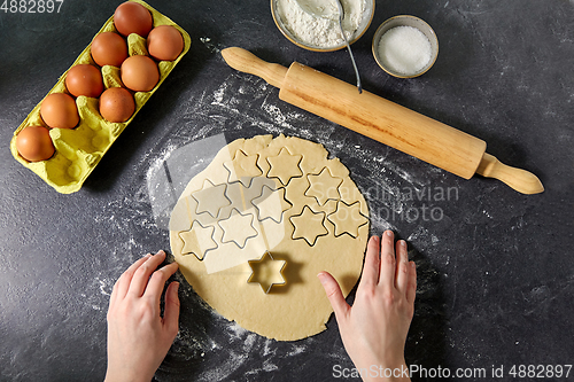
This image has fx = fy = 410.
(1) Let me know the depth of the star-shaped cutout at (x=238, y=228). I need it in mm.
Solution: Roughly 529 millimeters
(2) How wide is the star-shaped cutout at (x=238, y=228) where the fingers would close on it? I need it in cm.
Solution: Roughly 4.6 centimeters
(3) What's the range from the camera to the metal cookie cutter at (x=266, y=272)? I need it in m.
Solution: Roughly 0.518 meters
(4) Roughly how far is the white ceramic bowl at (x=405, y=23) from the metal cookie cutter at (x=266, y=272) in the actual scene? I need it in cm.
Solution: Roughly 35.5 centimeters
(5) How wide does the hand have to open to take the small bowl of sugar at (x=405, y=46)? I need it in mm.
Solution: Roughly 81 millimeters
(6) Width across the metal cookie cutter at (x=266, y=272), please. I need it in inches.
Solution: Roughly 1.9 inches
